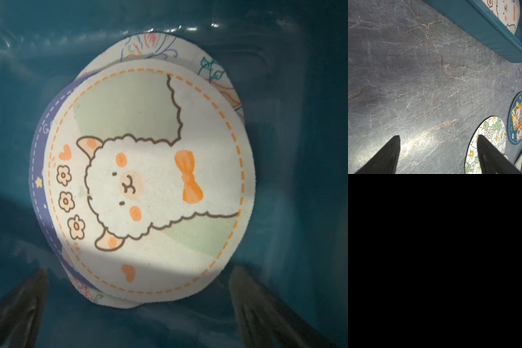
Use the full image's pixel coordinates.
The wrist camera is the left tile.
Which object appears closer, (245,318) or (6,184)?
(245,318)

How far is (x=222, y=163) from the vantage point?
13.4 cm

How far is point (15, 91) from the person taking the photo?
18.6cm

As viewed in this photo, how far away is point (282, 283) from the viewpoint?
0.15m

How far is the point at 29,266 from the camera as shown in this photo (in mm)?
177

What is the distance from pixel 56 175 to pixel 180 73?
13.1 cm

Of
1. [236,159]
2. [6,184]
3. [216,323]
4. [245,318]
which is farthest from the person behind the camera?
[6,184]

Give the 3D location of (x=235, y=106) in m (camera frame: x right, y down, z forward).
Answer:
(0.040, -0.043, 0.144)

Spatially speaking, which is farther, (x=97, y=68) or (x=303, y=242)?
(x=97, y=68)

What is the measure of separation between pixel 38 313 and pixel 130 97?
0.14m

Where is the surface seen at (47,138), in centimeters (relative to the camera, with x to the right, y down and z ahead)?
(-11.8, -3.1, 16.1)

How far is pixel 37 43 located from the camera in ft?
0.57

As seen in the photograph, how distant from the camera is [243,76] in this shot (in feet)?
0.47

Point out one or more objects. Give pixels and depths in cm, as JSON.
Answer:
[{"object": "cream alpaca coaster", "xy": [147, 180], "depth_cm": 14.4}]

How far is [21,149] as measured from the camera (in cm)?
18.8

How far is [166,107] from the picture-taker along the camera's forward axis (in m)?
0.14

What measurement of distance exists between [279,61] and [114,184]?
0.450ft

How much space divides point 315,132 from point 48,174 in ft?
0.66
